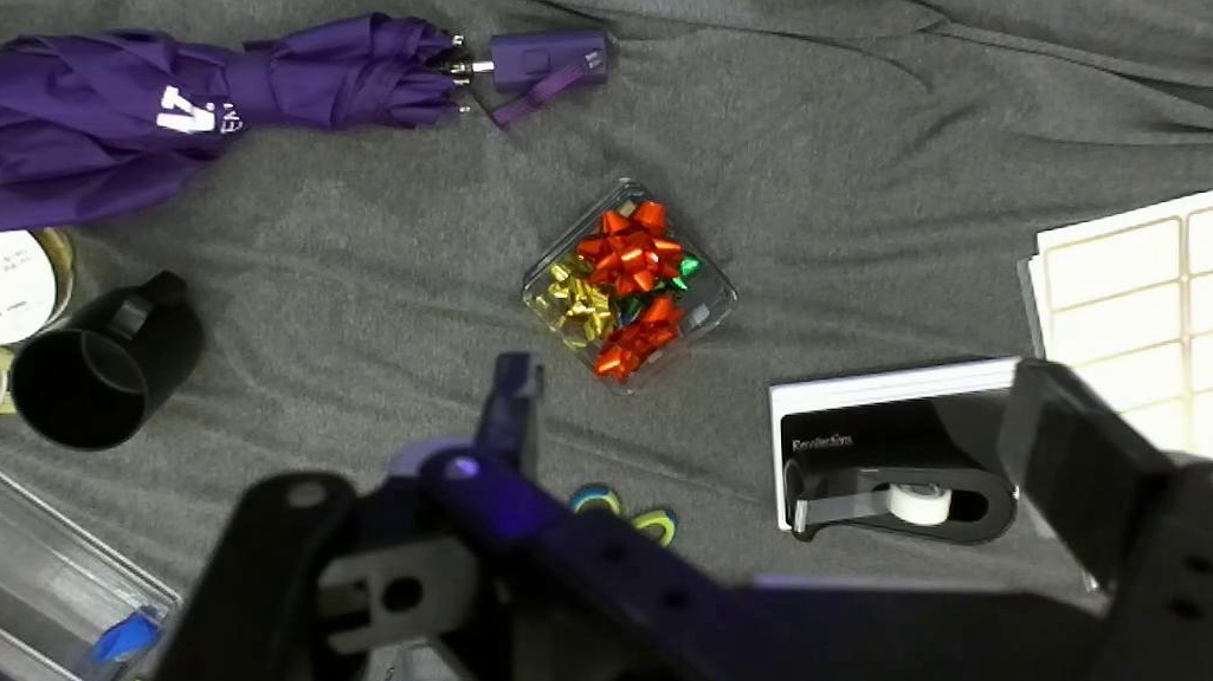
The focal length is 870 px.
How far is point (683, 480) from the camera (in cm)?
68.9
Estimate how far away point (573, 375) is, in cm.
65.5
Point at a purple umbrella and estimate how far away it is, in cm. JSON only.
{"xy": [82, 118], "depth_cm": 50.4}
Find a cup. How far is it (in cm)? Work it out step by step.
Position in the image: (97, 370)
Edges: (78, 311), (147, 418)
Span in pixels = √((147 − 78)² + (418 − 311)²) = 127 px
Actual span ≈ 8.4 cm
Depth = focal length × actual span / span in pixels = 870 × 8.4 / 127 = 57.5 cm
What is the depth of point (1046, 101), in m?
0.605
